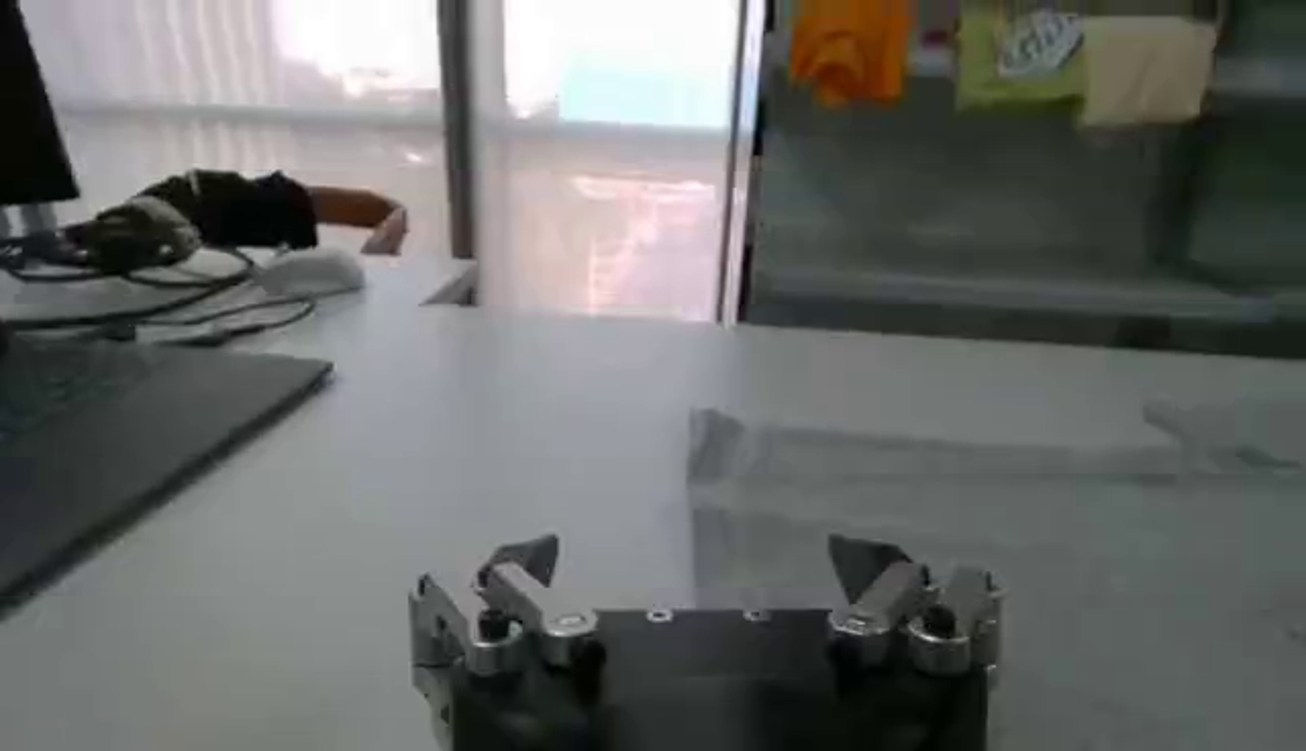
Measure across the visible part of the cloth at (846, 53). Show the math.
Real size ≈ 17.9 cm
Endpoints: (790, 53), (907, 53)
Size in pixels = 907 - 790 = 117 px
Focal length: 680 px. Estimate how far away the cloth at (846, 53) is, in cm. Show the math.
Depth = focal length · real size / size in pixels = 680 · 17.9 / 117 = 104.0 cm
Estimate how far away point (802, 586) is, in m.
0.300
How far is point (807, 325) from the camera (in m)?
1.563
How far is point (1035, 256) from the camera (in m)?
1.375
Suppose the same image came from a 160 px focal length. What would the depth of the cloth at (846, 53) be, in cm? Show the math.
Depth = focal length · real size / size in pixels = 160 · 17.9 / 117 = 24.5 cm
